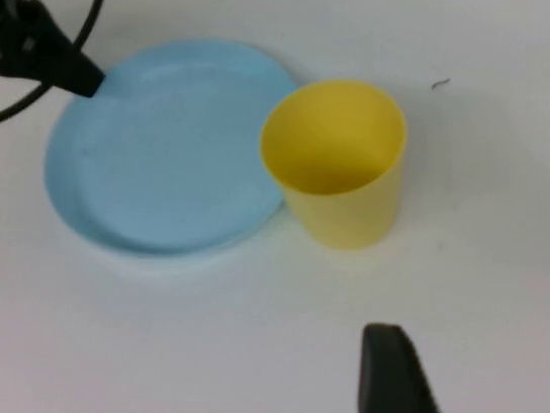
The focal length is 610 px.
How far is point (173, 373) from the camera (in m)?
0.371
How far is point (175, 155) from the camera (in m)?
0.450
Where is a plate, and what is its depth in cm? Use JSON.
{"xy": [155, 170], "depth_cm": 44.8}
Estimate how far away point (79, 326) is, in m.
0.404
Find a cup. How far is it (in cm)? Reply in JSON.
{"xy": [333, 142], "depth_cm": 37.7}
